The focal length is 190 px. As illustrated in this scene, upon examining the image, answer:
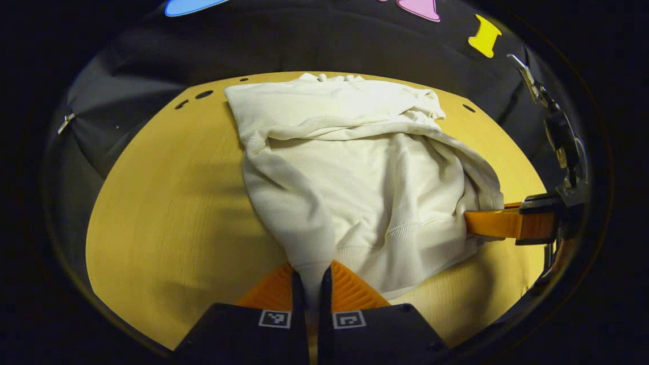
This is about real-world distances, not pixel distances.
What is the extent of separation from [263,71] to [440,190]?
1.856 ft

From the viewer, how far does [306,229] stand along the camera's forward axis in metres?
0.14

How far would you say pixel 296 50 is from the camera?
1.226ft

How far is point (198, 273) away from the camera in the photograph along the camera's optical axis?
11.7 cm

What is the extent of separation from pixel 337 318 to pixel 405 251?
88 mm

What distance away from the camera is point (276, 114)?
0.23m

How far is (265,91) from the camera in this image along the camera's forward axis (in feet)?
0.89

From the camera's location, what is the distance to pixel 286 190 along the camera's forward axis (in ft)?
0.54

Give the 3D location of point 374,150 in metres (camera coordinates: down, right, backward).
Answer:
(-0.046, 0.064, -0.223)

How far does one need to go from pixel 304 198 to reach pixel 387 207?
0.08 metres

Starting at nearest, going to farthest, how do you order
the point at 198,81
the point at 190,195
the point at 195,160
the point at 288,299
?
the point at 288,299 < the point at 190,195 < the point at 195,160 < the point at 198,81

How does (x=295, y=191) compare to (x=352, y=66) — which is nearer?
(x=295, y=191)

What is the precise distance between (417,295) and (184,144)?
0.39m

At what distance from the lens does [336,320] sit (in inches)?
2.27

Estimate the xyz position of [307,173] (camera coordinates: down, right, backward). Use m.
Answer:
(-0.011, -0.018, -0.191)

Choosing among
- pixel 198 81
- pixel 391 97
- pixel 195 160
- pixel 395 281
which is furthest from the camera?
pixel 198 81

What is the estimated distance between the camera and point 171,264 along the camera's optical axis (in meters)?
0.12

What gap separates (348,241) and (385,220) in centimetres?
4.3

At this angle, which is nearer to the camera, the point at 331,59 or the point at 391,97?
the point at 391,97

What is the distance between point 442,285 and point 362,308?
0.367 ft

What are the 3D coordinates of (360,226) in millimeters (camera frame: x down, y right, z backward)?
(44, 32, -156)

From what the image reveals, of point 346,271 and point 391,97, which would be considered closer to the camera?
point 346,271

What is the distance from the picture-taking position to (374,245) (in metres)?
0.14
